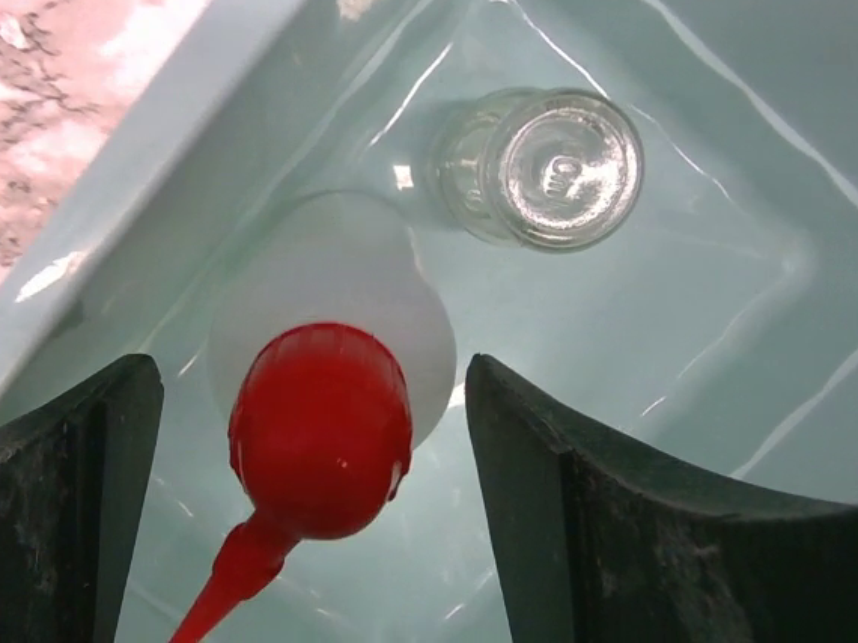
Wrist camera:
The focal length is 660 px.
With the red cap at (318,425) as the reference, is the pale teal tub at (748,330) to its left or right in the image?
Right.
Is the pale teal tub at (748,330) a place that the red cap at (318,425) reaches by moving closer to the camera or farther from the camera?
Farther.
